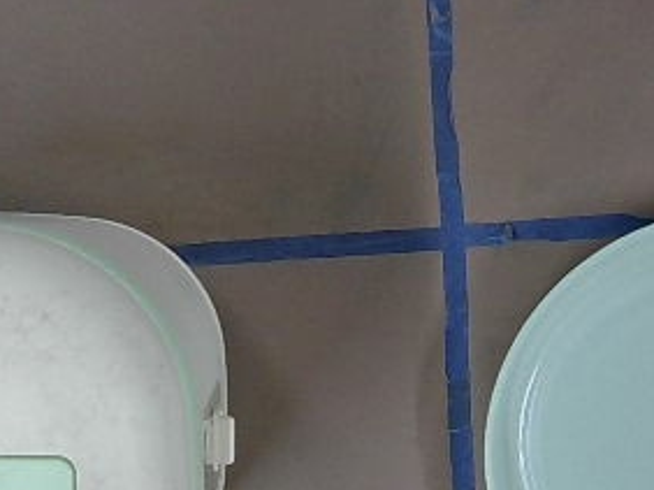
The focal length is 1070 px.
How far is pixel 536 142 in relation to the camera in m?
0.46

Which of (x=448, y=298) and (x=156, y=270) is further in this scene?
(x=448, y=298)

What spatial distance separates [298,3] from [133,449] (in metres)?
0.23

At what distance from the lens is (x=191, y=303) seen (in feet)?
1.30

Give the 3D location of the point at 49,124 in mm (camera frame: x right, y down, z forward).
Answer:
(-119, -51, 468)

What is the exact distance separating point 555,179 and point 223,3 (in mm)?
159

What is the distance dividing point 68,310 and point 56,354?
1.2 cm

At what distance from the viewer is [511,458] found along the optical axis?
453 mm

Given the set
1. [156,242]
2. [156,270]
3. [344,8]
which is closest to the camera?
[156,270]

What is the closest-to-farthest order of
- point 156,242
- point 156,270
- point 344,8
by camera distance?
1. point 156,270
2. point 156,242
3. point 344,8

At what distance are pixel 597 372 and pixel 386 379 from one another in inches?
3.60

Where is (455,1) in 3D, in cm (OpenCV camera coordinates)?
(5.4, -10.2, 46.0)

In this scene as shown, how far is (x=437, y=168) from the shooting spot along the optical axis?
465 millimetres

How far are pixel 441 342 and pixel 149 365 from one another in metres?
0.20

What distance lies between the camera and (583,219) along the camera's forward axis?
1.525 feet

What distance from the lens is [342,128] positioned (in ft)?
1.52

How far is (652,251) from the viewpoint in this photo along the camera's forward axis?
17.62 inches

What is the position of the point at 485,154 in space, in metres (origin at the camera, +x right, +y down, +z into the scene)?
(0.068, -0.039, 0.464)

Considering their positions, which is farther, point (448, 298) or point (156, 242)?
point (448, 298)

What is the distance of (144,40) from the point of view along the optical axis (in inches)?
18.29

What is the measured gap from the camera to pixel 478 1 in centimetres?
46.0

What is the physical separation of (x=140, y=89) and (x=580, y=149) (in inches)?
7.48
